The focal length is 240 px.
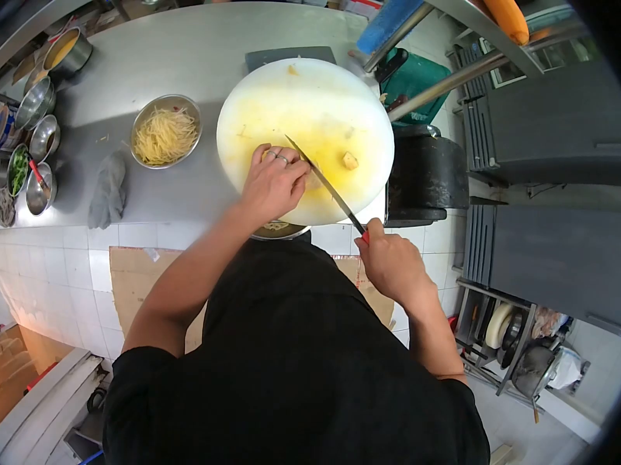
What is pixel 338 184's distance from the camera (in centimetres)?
46.4

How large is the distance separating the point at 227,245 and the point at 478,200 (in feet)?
5.399

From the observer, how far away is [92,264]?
3.423 feet

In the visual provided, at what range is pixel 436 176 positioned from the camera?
0.617 metres

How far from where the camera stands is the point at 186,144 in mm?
448

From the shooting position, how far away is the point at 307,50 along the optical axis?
0.472m

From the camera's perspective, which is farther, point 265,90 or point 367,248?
point 265,90

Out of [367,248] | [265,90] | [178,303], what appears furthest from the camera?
[265,90]

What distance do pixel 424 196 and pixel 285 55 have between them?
548 mm

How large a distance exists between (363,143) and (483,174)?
158.4 centimetres

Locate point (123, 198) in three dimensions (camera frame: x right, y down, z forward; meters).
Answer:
(-0.445, -0.087, 0.443)

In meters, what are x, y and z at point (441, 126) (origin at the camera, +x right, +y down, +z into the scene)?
(1.108, -0.881, 1.641)

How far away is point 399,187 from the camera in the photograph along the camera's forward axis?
875 mm

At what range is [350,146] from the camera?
457mm

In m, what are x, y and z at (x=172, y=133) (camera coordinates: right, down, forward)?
(-0.286, -0.213, 0.414)

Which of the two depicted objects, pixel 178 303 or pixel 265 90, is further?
pixel 265 90

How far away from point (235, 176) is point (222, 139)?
0.080 meters

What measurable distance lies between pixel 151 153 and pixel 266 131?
25.6 centimetres

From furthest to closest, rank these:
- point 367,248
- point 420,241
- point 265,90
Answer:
1. point 420,241
2. point 265,90
3. point 367,248

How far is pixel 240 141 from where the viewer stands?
16.25 inches

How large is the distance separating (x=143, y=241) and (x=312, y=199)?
1.210 metres

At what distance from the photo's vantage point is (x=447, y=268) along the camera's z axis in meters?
1.697
